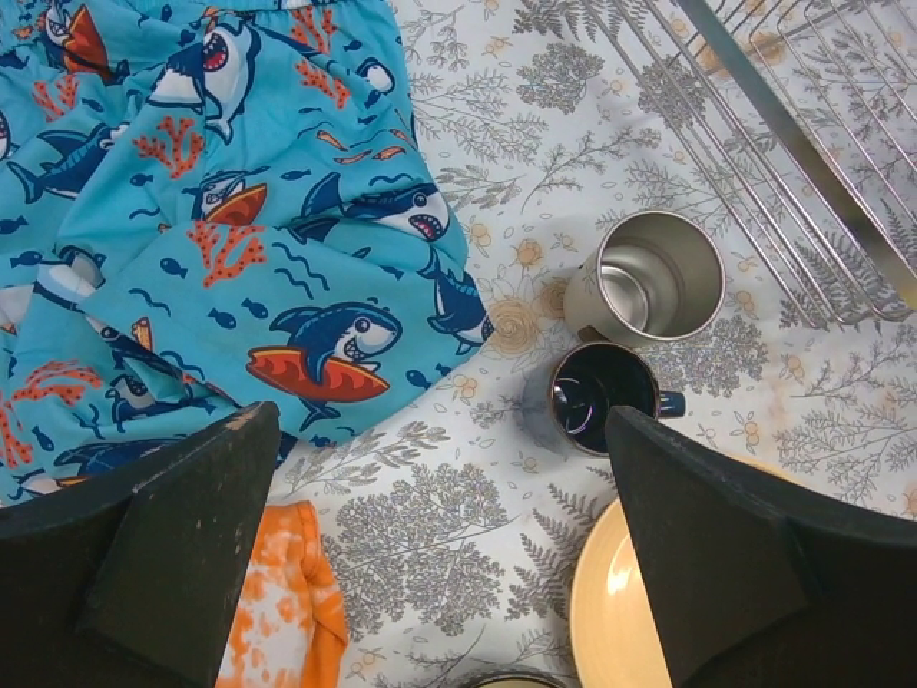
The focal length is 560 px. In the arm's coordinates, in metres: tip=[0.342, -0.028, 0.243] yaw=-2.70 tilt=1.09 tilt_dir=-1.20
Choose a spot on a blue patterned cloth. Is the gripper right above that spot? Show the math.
Blue patterned cloth: pixel (231, 235)
Going straight down, the gripper lands at: (400, 447)
Error right in the picture ≈ -0.098 m
Error up in the picture ≈ 0.107 m
Picture right, in the arm's axes = (cos(yaw), sin(yaw)) = (cos(-2.70), sin(-2.70)) = (-0.904, -0.427)
Picture up, in the arm's axes = (-sin(yaw), cos(yaw)) = (0.427, -0.904)
Move = error right * picture right + error up * picture up = -0.098 * (-0.904, -0.427) + 0.107 * (0.427, -0.904) = (0.134, -0.055) m
New position = tip + move = (0.342, -0.028) + (0.134, -0.055) = (0.476, -0.083) m
Length of the move = sqrt(0.134^2 + (-0.055)^2) = 0.145 m
Lined up (within 0.02 m)? 0.145 >= 0.02, so no
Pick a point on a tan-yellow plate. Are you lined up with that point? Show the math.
Tan-yellow plate: pixel (612, 629)
Going straight down, the gripper lands at: (400, 447)
Error right in the picture ≈ 0.136 m
Error up in the picture ≈ -0.113 m
Picture right, in the arm's axes = (cos(yaw), sin(yaw)) = (cos(-2.70), sin(-2.70)) = (-0.904, -0.427)
Picture up, in the arm's axes = (-sin(yaw), cos(yaw)) = (0.427, -0.904)
Move = error right * picture right + error up * picture up = 0.136 * (-0.904, -0.427) + (-0.113) * (0.427, -0.904) = (-0.171, 0.044) m
New position = tip + move = (0.342, -0.028) + (-0.171, 0.044) = (0.171, 0.016) m
Length of the move = sqrt((-0.171)^2 + 0.044^2) = 0.177 m
Lined up (within 0.02 m)? 0.177 >= 0.02, so no
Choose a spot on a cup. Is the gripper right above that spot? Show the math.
Cup: pixel (651, 287)
Going straight down, the gripper lands at: (400, 447)
Error right in the picture ≈ 0.171 m
Error up in the picture ≈ 0.111 m
Picture right, in the arm's axes = (cos(yaw), sin(yaw)) = (cos(-2.70), sin(-2.70)) = (-0.904, -0.427)
Picture up, in the arm's axes = (-sin(yaw), cos(yaw)) = (0.427, -0.904)
Move = error right * picture right + error up * picture up = 0.171 * (-0.904, -0.427) + 0.111 * (0.427, -0.904) = (-0.107, -0.173) m
New position = tip + move = (0.342, -0.028) + (-0.107, -0.173) = (0.235, -0.201) m
Length of the move = sqrt((-0.107)^2 + (-0.173)^2) = 0.203 m
Lined up (within 0.02 m)? 0.203 >= 0.02, so no
